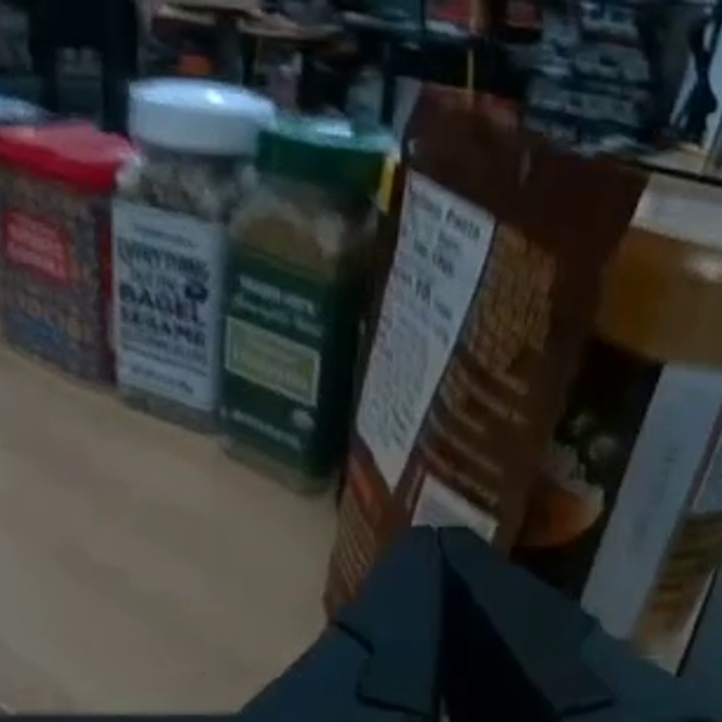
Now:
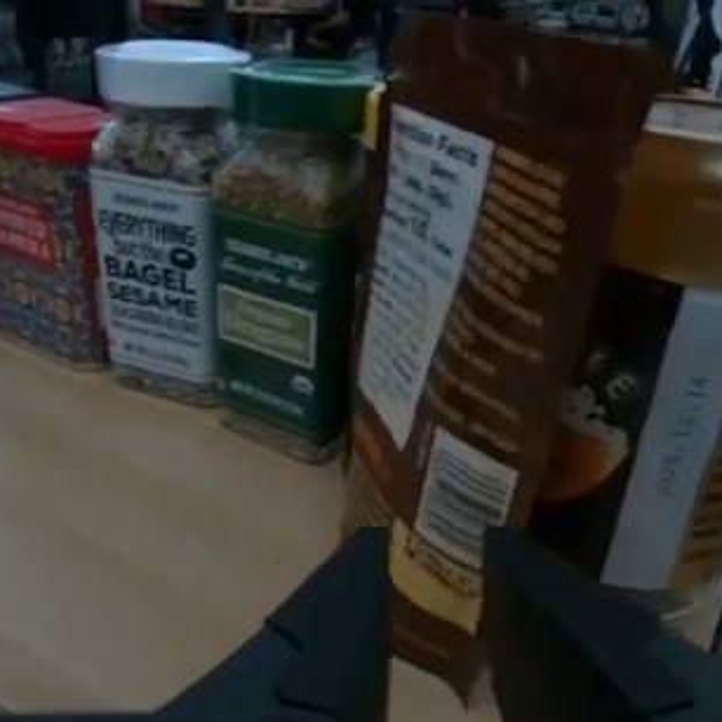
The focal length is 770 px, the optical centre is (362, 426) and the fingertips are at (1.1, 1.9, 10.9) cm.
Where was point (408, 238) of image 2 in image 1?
[412, 298]
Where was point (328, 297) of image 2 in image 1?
[332, 340]
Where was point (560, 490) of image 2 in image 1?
[541, 538]
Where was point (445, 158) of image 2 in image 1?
[451, 230]
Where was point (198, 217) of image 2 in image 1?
[214, 254]
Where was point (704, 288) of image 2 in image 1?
[681, 366]
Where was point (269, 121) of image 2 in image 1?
[289, 173]
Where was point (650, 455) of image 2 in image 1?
[623, 514]
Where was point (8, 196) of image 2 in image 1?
[29, 216]
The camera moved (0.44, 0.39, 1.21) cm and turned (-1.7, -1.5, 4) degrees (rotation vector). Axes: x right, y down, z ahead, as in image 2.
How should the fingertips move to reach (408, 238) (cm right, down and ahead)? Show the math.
In image 1: (412, 298)
Lens distortion: small
With the camera's turn undone = (412, 298) rotated by (1.7, 1.5, -4) degrees = (423, 270)
Disparity in y = 270 − 238 = 32 px
Pixels from centre = 270 − 426 = -156 px
Depth = (focal length × move down − pixels from centre × move ahead) / disparity = (770 × 0.39 − (-156) × 1.21) / 32 = (300.3 − (-188.76)) / 32 = 489.06 / 32 = 15.3 cm
Right of the camera = (x − centre x) × depth / focal length = (408 − 362) × 15.3 / 770 = 0.9 cm
Down from the camera = (y − centre y) × depth / focal length = (238 − 426) × 15.3 / 770 = -3.7 cm
From the fingertips = (right, down, depth) − fingertips = (0.9, -3.7, 15.3) − (1.1, 1.9, 10.9) = (-0.2, -5.6, 4.4) cm
If I closed now, would that point be between the fingertips? no
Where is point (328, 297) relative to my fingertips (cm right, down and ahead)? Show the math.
In image 1: (332, 340)
Lens distortion: small
With the camera's turn undone = (332, 340) rotated by (1.7, 1.5, -4) degrees = (345, 318)
Disparity in y = 318 − 297 = 21 px
Pixels from centre = 318 − 426 = -108 px
Depth = (focal length × move down − pixels from centre × move ahead) / disparity = (770 × 0.39 − (-108) × 1.21) / 21 = (300.3 − (-130.68)) / 21 = 430.98 / 21 = 20.5 cm
Right of the camera = (x − centre x) × depth / focal length = (328 − 362) × 20.5 / 770 = -0.9 cm
Down from the camera = (y − centre y) × depth / focal length = (297 − 426) × 20.5 / 770 = -3.4 cm
From the fingertips = (right, down, depth) − fingertips = (-0.9, -3.4, 20.5) − (1.1, 1.9, 10.9) = (-2.0, -5.3, 9.6) cm
If I closed now, would that point be between the fingertips? no
